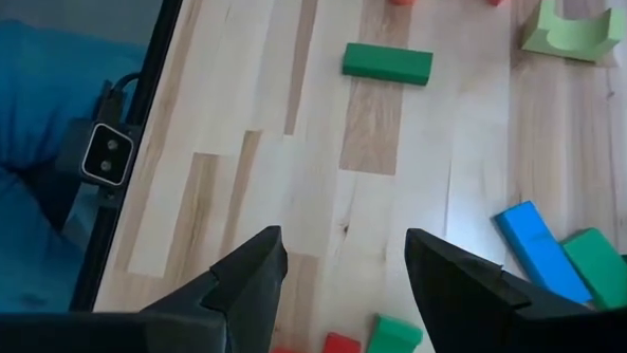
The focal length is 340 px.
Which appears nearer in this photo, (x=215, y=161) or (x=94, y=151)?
(x=94, y=151)

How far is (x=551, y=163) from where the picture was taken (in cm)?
26.7

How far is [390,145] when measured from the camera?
28.7 cm

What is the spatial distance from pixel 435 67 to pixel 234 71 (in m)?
0.18

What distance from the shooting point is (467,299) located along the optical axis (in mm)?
70

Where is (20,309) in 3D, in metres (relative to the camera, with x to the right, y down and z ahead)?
(-0.469, 0.212, 0.536)

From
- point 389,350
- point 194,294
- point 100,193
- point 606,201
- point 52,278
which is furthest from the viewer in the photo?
point 52,278

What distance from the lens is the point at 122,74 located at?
604 mm

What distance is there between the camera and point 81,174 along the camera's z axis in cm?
25.5

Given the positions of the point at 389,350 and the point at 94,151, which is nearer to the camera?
the point at 389,350

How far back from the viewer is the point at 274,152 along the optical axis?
0.975ft

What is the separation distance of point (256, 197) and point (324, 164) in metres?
0.06

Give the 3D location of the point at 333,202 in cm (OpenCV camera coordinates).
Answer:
(1.6, 2.1, 27.9)

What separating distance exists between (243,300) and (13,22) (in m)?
0.85

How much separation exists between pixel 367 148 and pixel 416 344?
0.15 m

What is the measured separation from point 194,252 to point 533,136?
0.29 metres

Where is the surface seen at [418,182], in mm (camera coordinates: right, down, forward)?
(85, 5, 275)

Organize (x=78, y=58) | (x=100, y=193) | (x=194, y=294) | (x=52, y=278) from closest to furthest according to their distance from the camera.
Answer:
(x=194, y=294) → (x=100, y=193) → (x=52, y=278) → (x=78, y=58)

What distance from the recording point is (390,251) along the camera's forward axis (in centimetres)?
26.3

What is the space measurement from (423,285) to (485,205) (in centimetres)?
20.3

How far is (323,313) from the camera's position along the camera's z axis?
0.842 ft

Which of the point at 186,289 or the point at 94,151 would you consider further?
the point at 94,151

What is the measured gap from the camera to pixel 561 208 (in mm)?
257
